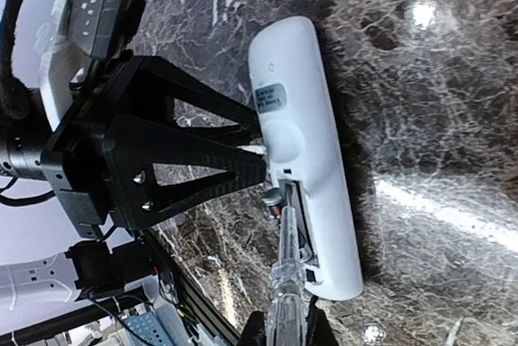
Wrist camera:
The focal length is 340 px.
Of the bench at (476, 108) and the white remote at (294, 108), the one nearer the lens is the bench.
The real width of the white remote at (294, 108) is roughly 0.036 m.
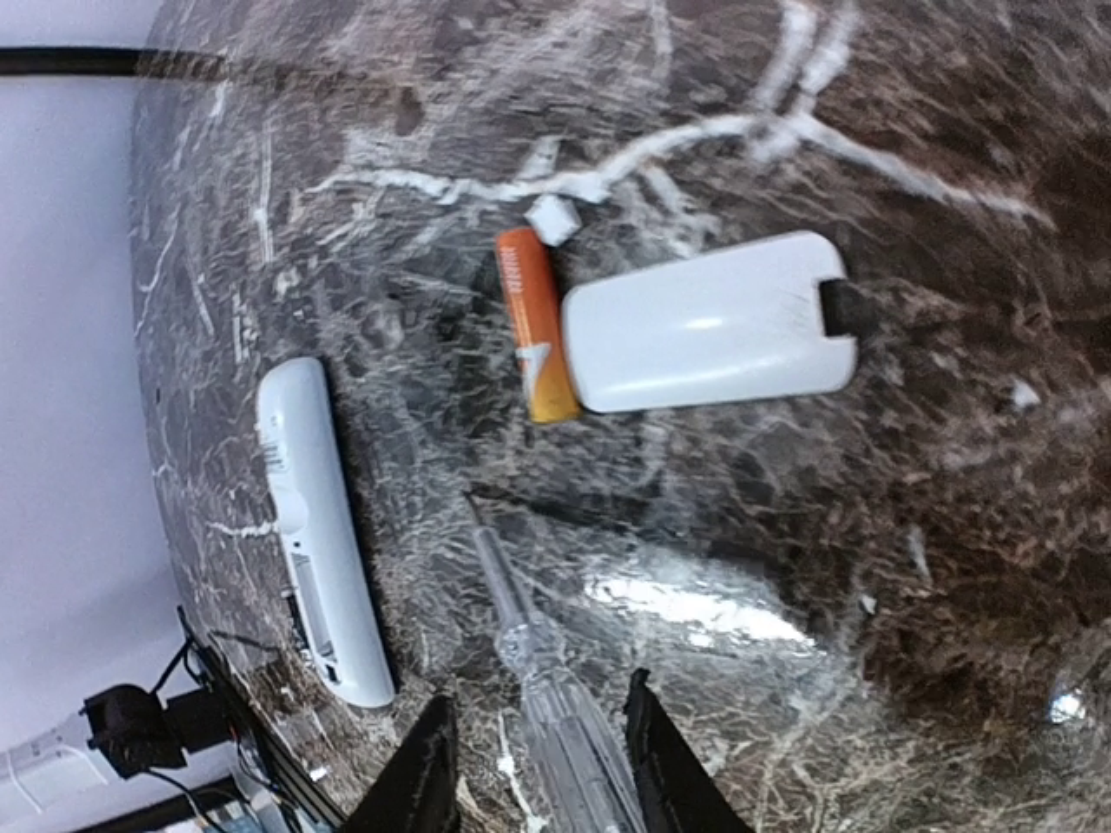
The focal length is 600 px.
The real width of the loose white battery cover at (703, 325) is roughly 0.027 m.
